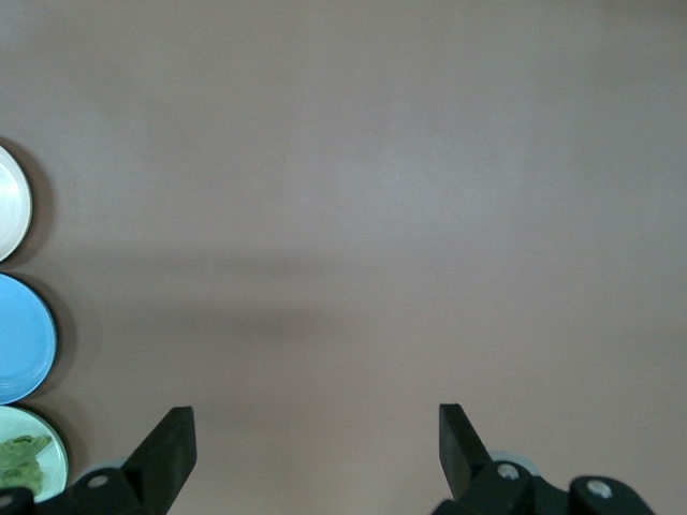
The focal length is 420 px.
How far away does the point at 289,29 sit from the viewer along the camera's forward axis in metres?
0.566

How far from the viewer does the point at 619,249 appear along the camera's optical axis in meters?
0.598

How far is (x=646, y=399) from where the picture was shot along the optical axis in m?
0.625

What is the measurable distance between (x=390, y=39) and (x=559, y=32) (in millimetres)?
232

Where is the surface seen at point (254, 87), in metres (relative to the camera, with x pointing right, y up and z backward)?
(-0.127, 0.239, -0.576)

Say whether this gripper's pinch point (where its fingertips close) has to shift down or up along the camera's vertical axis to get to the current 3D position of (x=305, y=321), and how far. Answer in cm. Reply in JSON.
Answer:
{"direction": "down", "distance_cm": 3.2}

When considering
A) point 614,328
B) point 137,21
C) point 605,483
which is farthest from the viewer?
point 614,328

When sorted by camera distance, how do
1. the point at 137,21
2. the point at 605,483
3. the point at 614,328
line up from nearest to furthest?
the point at 605,483 < the point at 137,21 < the point at 614,328

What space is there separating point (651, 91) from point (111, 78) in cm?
75.2

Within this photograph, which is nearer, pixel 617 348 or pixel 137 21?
pixel 137 21

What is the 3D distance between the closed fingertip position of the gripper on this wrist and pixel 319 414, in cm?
50.2

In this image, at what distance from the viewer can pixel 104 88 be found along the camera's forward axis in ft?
1.895

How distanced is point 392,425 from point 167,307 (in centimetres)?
38.2

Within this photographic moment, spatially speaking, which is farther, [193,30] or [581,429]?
[581,429]

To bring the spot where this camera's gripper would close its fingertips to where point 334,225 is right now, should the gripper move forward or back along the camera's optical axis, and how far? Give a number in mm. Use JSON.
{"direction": "forward", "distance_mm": 435}

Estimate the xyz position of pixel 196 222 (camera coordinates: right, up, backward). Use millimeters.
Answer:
(-216, 53, -599)

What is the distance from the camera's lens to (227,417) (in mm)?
635

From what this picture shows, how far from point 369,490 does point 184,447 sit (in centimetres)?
59.6

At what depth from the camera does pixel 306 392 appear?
2.062 feet

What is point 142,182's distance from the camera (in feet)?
1.947

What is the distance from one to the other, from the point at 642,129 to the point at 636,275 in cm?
20.8

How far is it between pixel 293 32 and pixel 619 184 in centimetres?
50.5

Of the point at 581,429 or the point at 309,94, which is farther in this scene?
the point at 581,429

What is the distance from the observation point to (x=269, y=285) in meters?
0.610

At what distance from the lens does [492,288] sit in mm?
607

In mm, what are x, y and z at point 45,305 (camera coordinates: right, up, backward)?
(-439, -67, -600)

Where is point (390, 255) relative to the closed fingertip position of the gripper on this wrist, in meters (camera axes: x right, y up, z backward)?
(0.074, 0.065, -0.439)
